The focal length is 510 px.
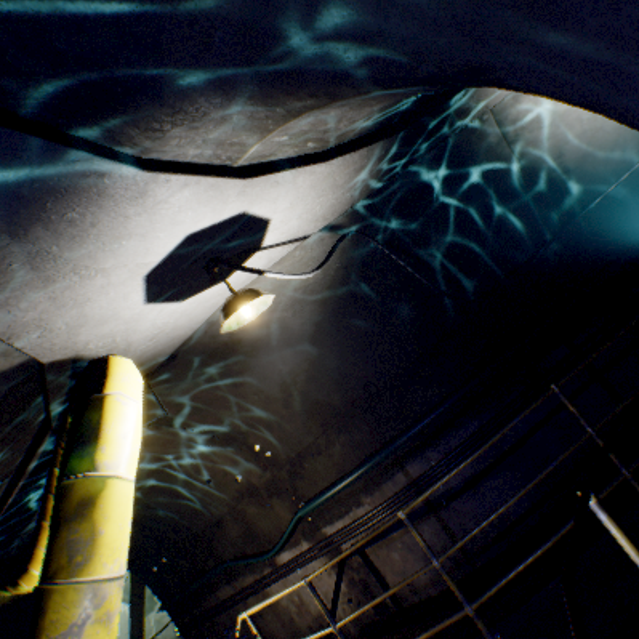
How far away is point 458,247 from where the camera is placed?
6.11 meters

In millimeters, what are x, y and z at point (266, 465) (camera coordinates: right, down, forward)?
(-683, 1944, 7403)

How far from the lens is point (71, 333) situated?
365 cm

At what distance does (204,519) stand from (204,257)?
6131 mm

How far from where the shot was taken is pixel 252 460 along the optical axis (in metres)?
7.45

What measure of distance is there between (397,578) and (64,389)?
15.1 ft

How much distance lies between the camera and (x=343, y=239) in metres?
5.19

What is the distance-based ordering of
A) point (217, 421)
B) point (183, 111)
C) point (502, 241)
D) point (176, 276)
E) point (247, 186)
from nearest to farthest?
point (183, 111) → point (247, 186) → point (176, 276) → point (502, 241) → point (217, 421)

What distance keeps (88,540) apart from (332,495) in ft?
13.6

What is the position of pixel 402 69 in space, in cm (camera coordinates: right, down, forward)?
(34, -102, 196)

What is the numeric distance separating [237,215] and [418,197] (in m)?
2.66

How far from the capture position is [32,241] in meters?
2.56

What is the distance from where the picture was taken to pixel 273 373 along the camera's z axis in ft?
20.7

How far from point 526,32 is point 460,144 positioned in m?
4.12

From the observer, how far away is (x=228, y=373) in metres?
6.21

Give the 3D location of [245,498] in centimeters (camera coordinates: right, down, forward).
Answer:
(-103, 256, 799)

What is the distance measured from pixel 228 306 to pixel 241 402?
308cm

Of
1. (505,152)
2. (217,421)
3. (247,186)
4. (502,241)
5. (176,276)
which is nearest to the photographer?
(247,186)

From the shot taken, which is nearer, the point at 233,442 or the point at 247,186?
the point at 247,186

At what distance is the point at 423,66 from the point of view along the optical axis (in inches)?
74.6

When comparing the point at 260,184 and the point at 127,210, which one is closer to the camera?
the point at 127,210

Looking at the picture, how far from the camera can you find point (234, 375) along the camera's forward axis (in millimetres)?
6258

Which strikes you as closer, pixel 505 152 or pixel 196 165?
pixel 196 165
